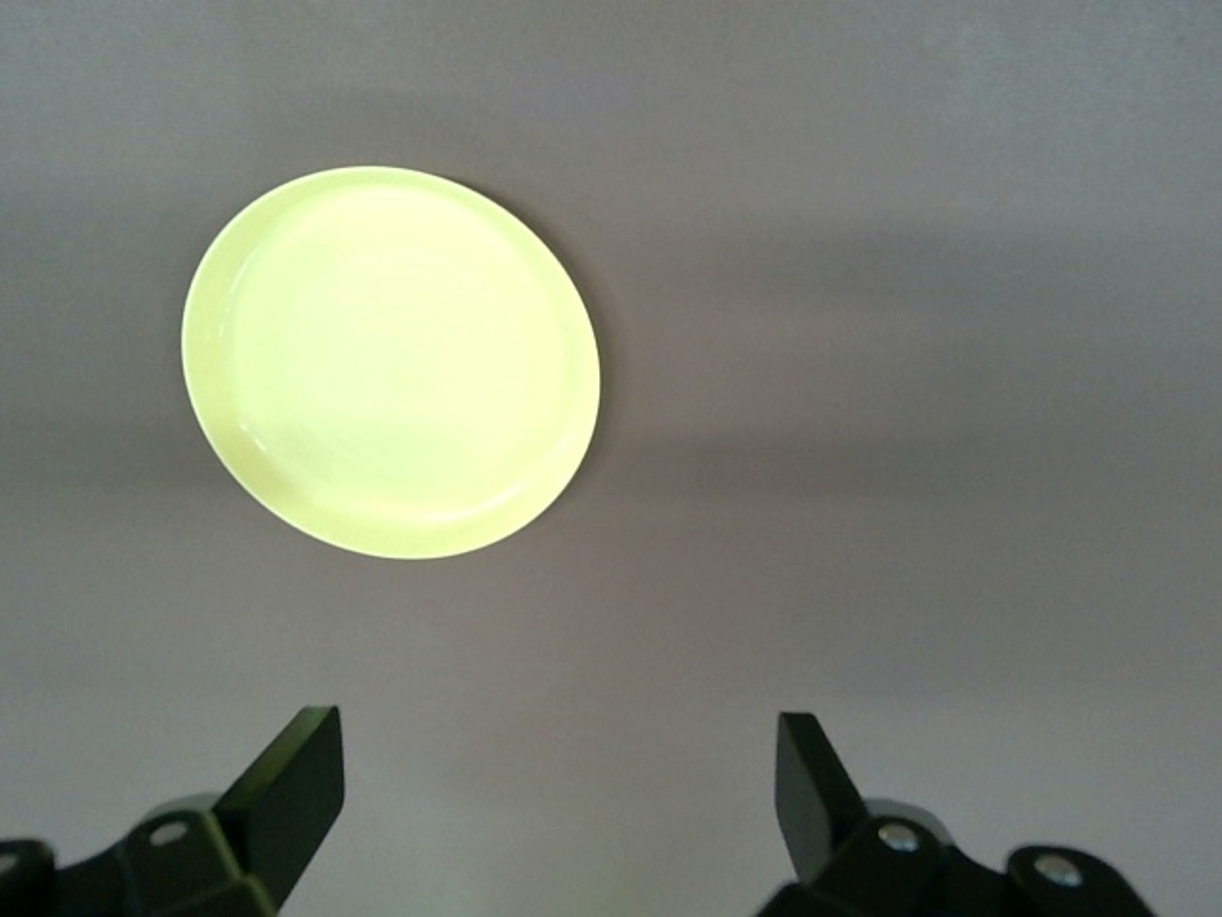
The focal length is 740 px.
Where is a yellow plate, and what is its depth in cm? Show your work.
Position in the image: (392, 354)
Edges: (184, 362), (596, 362)
Size in the image = 596 − 184 = 412 px
Actual size ≈ 18.4 cm
Depth = focal length × actual size / size in the image = 740 × 18.4 / 412 = 33.0 cm
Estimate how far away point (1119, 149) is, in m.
0.325
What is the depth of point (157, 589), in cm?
39.2
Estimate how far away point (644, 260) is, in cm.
33.4
